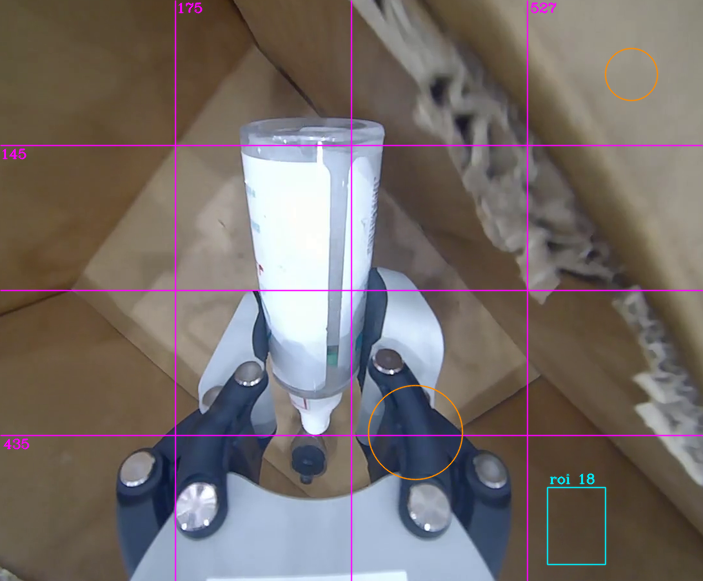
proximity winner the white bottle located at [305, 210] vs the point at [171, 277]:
white bottle located at [305, 210]
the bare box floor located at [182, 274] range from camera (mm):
213
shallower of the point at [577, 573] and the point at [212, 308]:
point at [577, 573]
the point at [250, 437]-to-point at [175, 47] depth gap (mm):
39
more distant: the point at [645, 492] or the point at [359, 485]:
point at [359, 485]
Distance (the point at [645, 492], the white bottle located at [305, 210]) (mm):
207
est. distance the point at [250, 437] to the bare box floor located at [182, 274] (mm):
172
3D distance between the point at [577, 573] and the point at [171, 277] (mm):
284
